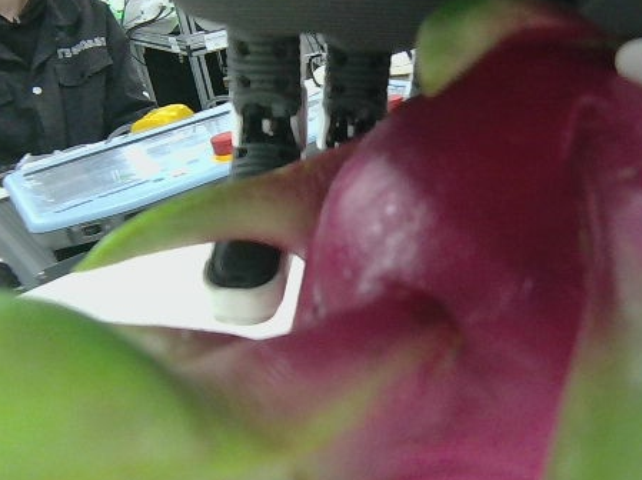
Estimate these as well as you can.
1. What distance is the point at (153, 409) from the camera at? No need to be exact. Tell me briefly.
0.08 m from the camera.
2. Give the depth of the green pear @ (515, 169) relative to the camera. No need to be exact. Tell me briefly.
I can't answer that: there isn't a green pear in the photo.
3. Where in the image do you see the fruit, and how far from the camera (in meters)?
(508, 297), 0.08 m
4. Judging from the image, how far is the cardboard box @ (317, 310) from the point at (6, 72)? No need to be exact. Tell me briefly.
This image doesn't seem to have a cardboard box in it.
